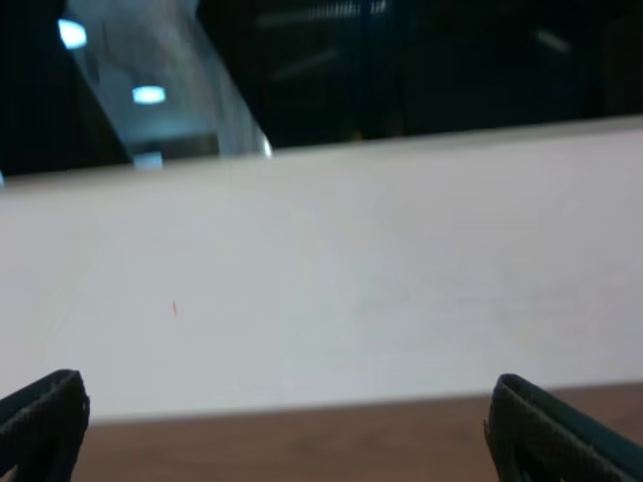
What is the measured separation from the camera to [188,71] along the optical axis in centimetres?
60.8

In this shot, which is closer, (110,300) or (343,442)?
(343,442)

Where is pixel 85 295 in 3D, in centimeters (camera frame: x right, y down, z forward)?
(-35.4, 8.1, 62.1)

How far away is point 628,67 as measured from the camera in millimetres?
641

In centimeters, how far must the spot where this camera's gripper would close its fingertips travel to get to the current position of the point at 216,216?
53.9

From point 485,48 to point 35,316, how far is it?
30.08 inches

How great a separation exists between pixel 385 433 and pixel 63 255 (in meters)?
0.52

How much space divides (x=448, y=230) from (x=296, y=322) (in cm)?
25.2

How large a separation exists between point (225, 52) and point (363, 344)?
1.527ft

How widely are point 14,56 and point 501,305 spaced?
2.624 feet

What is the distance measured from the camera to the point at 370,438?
571 millimetres

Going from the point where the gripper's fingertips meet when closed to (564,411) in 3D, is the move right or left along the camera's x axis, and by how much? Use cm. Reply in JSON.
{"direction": "right", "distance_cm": 5.1}

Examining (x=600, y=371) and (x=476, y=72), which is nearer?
(x=476, y=72)

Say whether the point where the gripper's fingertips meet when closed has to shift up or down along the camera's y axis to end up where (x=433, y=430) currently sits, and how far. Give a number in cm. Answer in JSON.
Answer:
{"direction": "down", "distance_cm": 21.5}

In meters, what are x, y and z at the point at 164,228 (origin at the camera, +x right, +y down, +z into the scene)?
(-0.228, -0.018, 0.611)

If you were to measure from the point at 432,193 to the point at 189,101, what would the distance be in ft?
1.21

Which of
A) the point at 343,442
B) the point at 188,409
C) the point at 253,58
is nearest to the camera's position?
the point at 343,442

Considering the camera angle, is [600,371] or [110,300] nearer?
[110,300]

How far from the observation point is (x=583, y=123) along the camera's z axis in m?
0.64

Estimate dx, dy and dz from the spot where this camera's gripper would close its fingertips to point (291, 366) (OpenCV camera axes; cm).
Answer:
(-3.7, 15.3, 55.3)

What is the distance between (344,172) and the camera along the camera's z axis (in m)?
0.61

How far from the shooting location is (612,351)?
67.3 cm

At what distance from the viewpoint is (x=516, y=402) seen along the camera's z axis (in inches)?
3.45

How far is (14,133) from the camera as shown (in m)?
0.61

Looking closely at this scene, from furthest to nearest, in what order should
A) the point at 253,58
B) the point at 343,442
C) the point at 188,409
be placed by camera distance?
the point at 188,409, the point at 253,58, the point at 343,442

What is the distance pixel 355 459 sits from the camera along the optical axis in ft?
1.73

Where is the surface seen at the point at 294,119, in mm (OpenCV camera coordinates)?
(-41, -173, 621)
